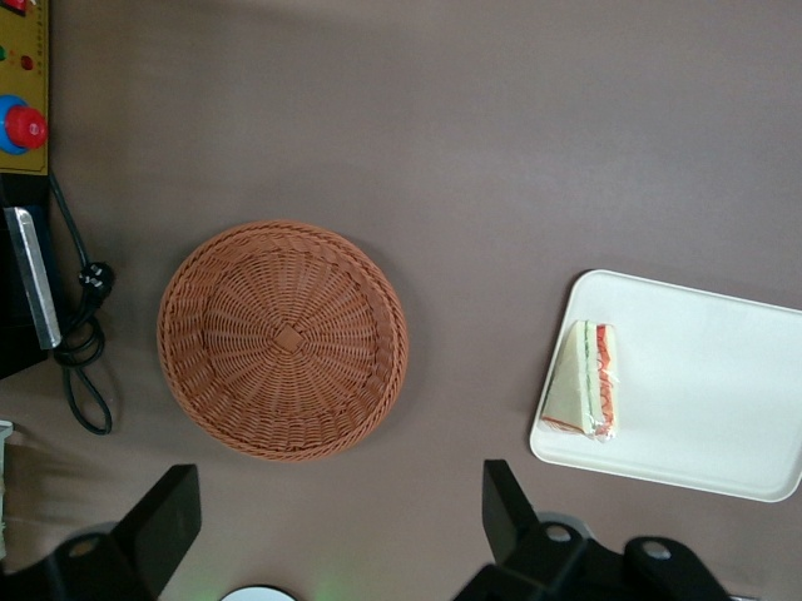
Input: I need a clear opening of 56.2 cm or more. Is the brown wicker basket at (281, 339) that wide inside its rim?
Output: no
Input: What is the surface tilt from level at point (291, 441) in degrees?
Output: 52°
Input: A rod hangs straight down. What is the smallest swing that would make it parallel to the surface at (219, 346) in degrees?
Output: 88°
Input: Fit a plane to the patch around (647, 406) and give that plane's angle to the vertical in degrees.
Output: 89°
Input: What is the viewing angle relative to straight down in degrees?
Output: 12°
